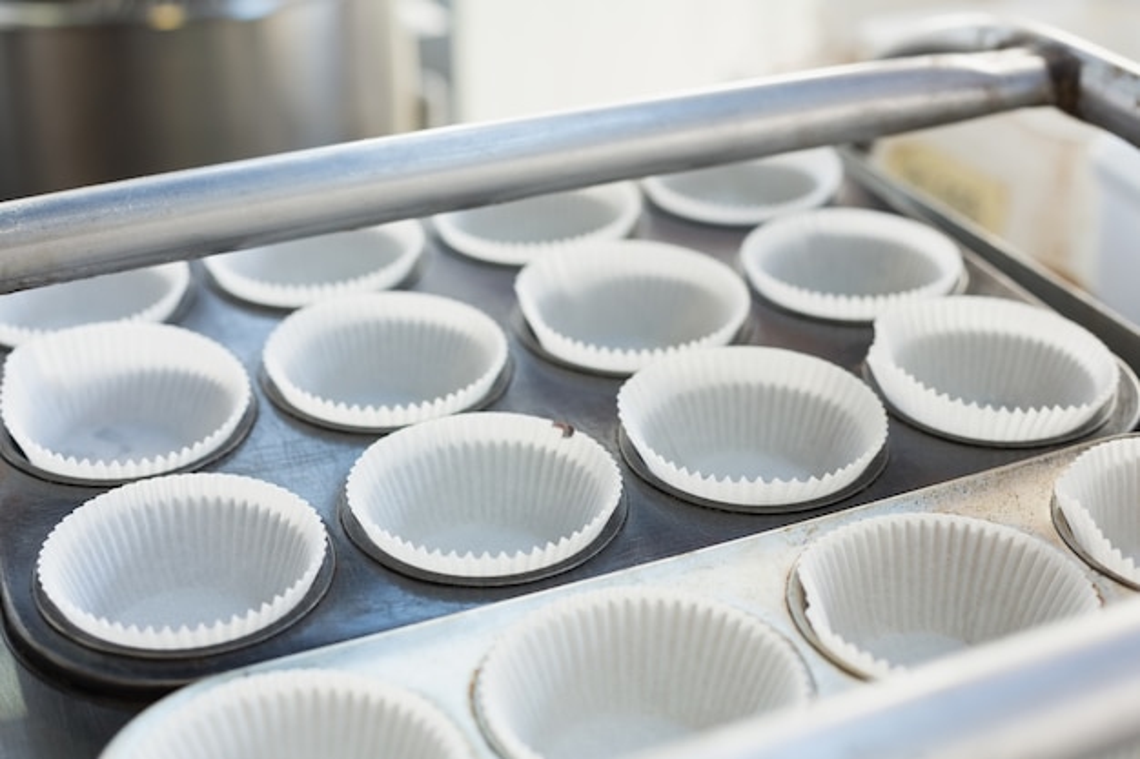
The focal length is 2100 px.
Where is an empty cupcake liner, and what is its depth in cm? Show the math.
Location: (929, 590)
Edge pixels: (805, 597), (1086, 579)
Span in the image = √((1086 − 805)² + (597 − 579)²) = 282 px
Real span ≈ 6.8 cm
Distance = focal length × real span / span in the image = 2100 × 6.8 / 282 = 50.6 cm
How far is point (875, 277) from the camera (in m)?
0.664
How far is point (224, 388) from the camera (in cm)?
57.3
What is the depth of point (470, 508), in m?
0.562
